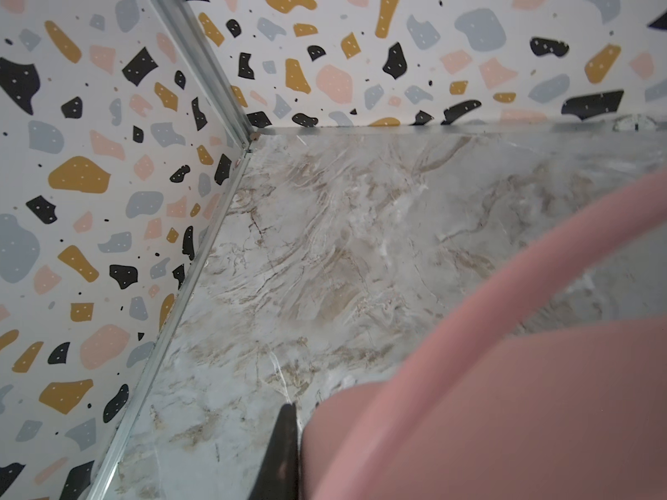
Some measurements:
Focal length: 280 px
I need to know if pixel x=99, y=235 is closer than 6 in to the camera. Return a boolean.
False
I need to know if pixel x=447, y=161 is closer than 9.5 in to the camera. Return a boolean.
False
I need to know if pixel x=516, y=96 is closer than 35 in to the camera. Return a boolean.
True
I need to know if pixel x=100, y=437 is closer than 30 in to the camera. Return a boolean.
True
I need to know if pixel x=267, y=131 is closer than 10 in to the camera. Return a boolean.
False
